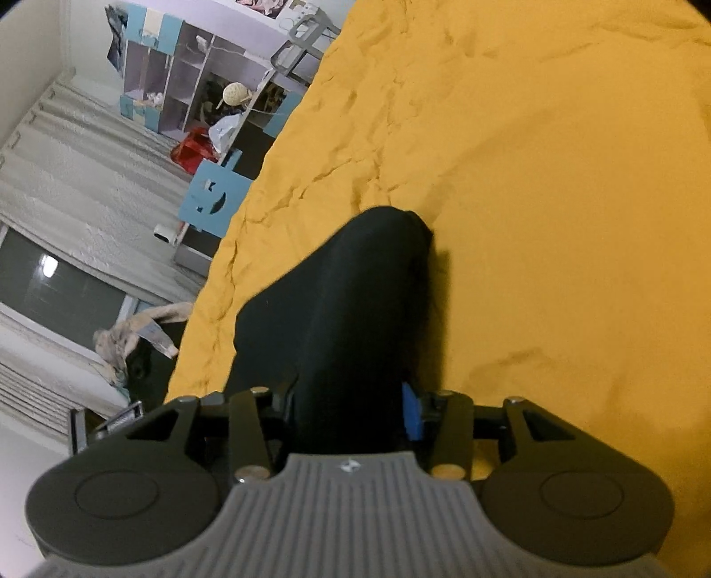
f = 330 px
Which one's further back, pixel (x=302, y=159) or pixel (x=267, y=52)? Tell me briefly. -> I'd go with pixel (x=267, y=52).
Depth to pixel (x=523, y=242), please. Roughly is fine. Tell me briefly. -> Looks like 170 millimeters.
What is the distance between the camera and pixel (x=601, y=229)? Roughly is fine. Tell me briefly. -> It's 130 millimeters away.
